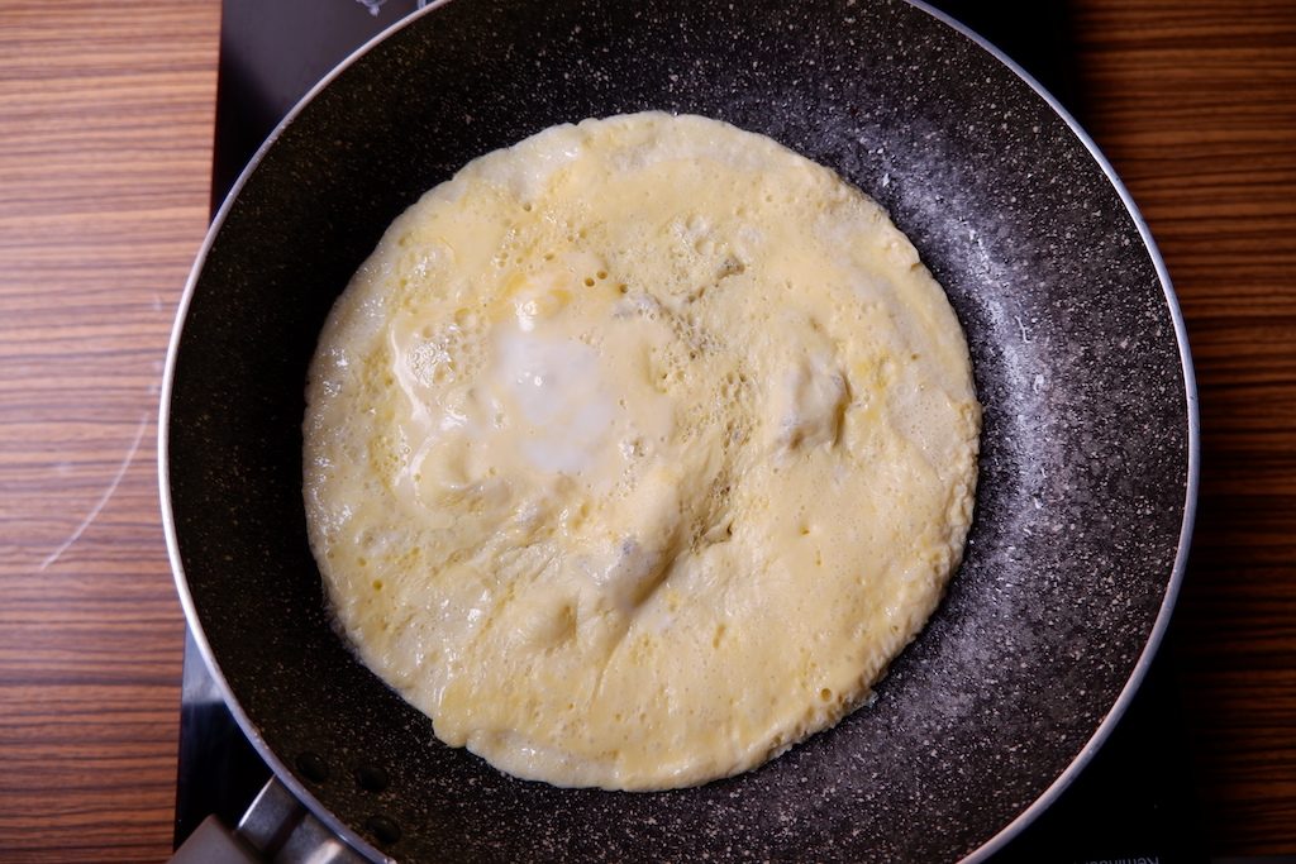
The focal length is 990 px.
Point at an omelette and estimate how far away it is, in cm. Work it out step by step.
Pixel: (641, 453)
Edges: (386, 682), (889, 220)
Apparent span = √((889 - 386)² + (682 - 220)²) = 683 px
Real span ≈ 18.0 cm
Distance = focal length × real span / apparent span = 990 × 18.0 / 683 = 26.1 cm
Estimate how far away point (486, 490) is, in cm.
25.3
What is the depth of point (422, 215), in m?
0.277
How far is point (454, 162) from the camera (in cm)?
28.9
